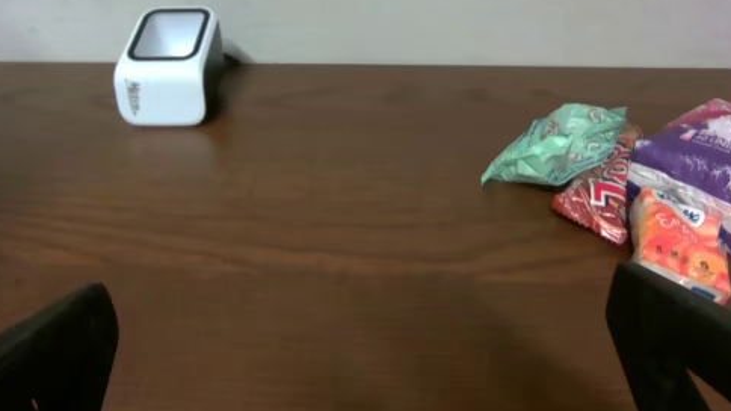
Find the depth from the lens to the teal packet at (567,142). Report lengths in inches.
14.6 in
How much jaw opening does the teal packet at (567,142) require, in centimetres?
5.2 cm
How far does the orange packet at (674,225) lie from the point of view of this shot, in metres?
0.302 m
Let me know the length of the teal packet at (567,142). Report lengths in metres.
0.114 m
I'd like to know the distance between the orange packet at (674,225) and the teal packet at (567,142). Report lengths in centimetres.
9.4 cm
